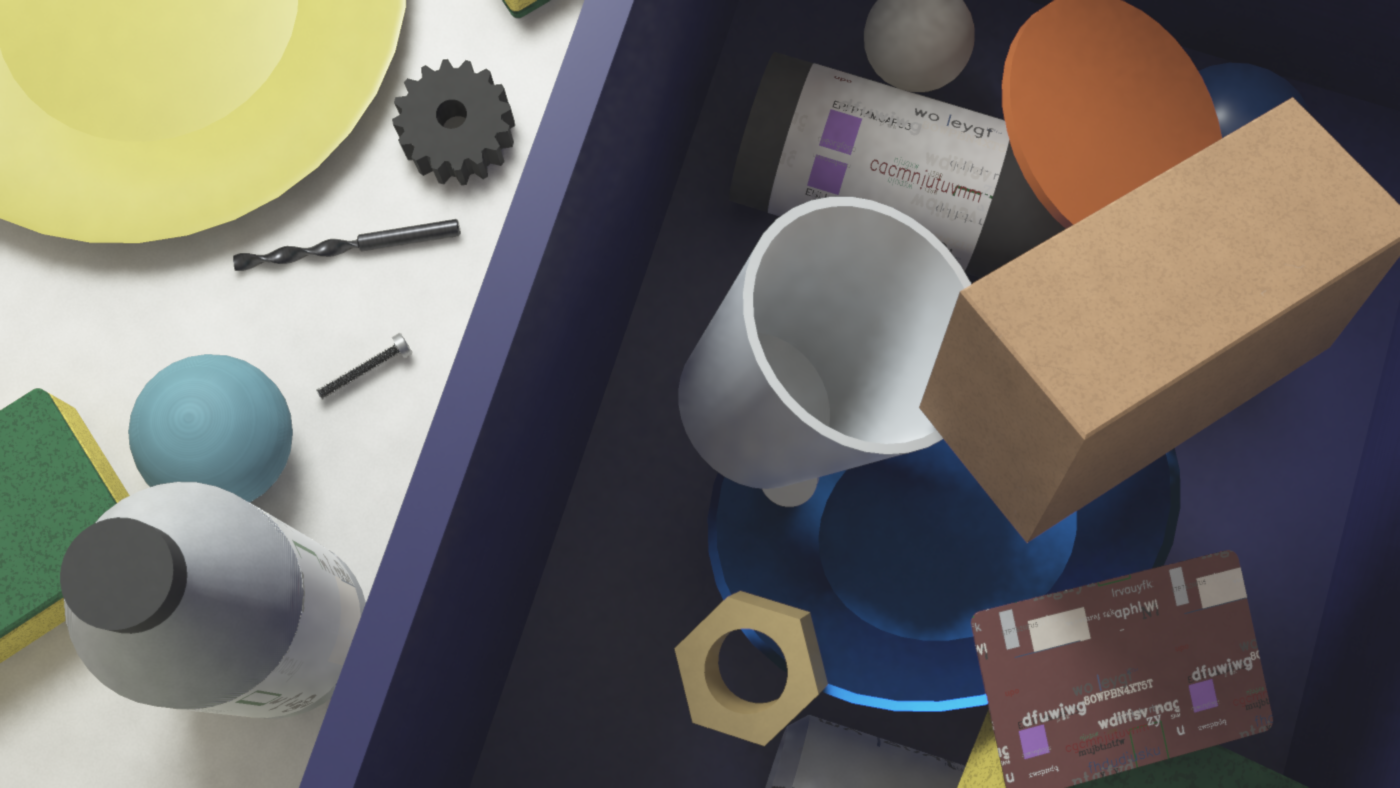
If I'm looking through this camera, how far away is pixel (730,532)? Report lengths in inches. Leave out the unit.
22.3
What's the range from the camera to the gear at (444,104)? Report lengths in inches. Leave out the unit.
25.9
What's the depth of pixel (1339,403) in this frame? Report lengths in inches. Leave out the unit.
25.4
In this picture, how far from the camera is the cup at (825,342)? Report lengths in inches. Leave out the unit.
22.1
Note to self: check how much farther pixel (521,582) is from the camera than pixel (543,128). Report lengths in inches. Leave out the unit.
5.7
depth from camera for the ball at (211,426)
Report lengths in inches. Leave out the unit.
23.2
